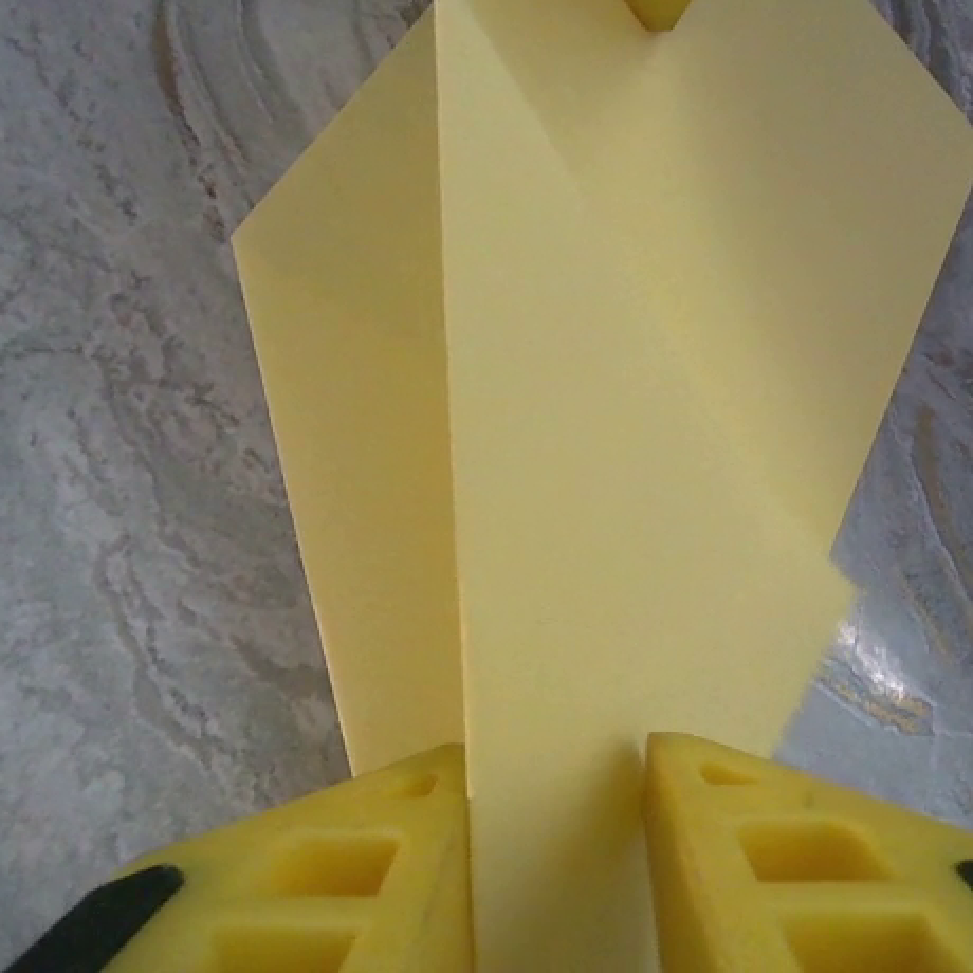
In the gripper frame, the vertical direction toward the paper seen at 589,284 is up.
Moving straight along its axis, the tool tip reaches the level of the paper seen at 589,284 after 1.5 inches.
